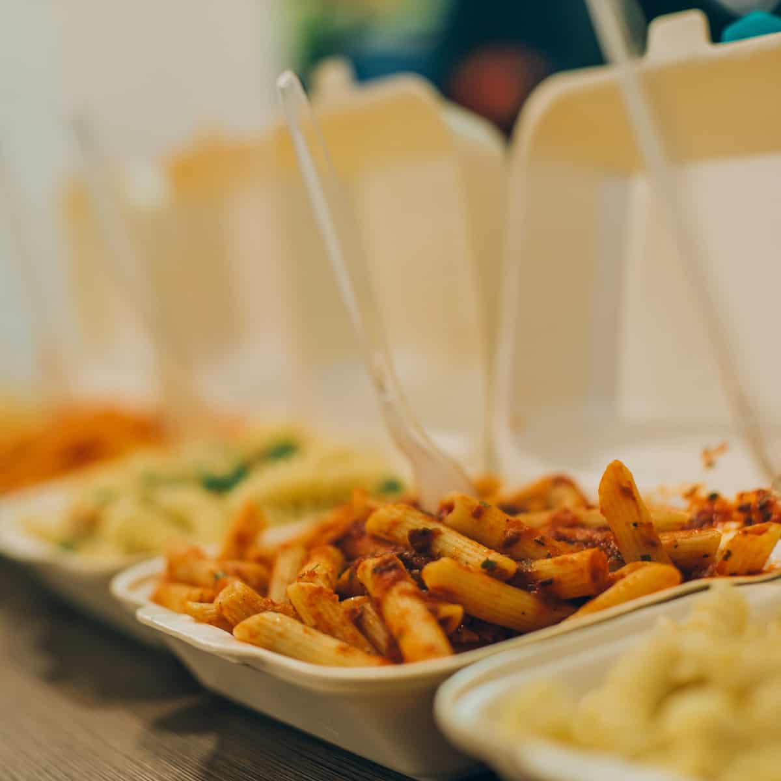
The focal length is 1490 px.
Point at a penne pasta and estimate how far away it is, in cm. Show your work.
Location: (302, 641)
Edges: (238, 624), (386, 663)
Span in pixels = √((386 − 238)² + (663 − 624)²) = 153 px
Real span ≈ 3.9 cm
Distance from the camera = focal length × real span ÷ span in pixels = 1490 × 3.9 ÷ 153 = 38.0 cm
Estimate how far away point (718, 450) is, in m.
0.48
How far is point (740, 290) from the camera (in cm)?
48.0
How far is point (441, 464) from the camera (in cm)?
46.1
